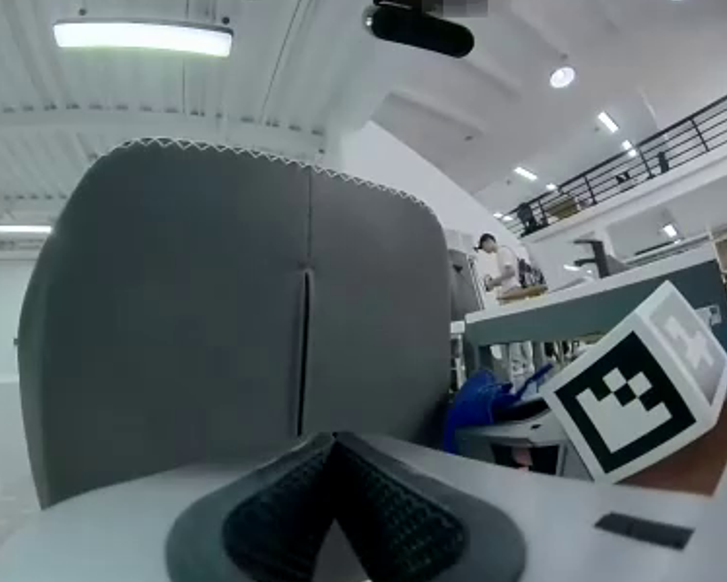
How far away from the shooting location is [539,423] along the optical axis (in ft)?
0.595

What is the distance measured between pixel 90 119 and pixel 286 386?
3.230 m

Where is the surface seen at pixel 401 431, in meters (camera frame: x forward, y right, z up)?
(0.236, 0.033, -0.118)

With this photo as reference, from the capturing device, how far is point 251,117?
7.976 feet

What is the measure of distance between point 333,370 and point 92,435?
0.160m

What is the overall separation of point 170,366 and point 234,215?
0.099m

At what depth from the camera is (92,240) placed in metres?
0.122

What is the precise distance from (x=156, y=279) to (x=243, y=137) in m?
2.905

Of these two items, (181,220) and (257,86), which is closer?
(181,220)

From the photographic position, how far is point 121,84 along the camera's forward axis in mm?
1638

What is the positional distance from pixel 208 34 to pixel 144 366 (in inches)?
83.17

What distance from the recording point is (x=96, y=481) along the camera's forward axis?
0.117 m

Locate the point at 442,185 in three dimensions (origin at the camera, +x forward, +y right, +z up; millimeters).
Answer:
(4179, 1182, 1544)

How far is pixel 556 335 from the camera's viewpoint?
0.686m

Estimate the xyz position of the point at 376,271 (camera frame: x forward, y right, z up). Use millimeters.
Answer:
(222, 10, 15)

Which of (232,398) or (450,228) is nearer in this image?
(232,398)

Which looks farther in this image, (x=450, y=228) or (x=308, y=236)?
(x=450, y=228)

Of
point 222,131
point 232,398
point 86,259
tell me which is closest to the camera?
point 86,259

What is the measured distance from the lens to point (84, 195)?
0.392 ft

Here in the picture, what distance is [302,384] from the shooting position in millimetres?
190

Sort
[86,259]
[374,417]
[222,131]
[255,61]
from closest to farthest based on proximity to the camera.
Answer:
[86,259] → [374,417] → [255,61] → [222,131]

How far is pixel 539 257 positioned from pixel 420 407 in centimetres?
156.1

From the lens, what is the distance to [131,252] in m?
0.134
